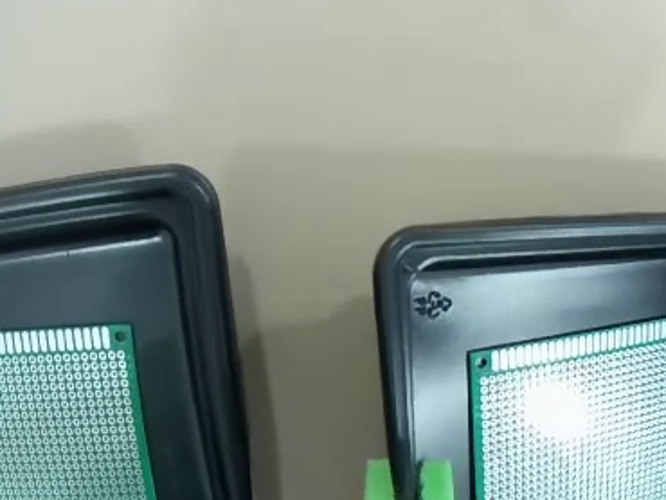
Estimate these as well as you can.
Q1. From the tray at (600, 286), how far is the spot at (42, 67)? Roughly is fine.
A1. Roughly 16 cm in a straight line.

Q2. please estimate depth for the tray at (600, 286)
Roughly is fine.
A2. About 16 cm.

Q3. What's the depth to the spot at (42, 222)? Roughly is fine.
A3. Roughly 13 cm from the viewpoint.

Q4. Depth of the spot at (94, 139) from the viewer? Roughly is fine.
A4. Roughly 16 cm.

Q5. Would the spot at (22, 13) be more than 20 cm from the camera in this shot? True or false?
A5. false

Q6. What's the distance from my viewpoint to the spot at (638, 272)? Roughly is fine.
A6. The depth is 16 cm.

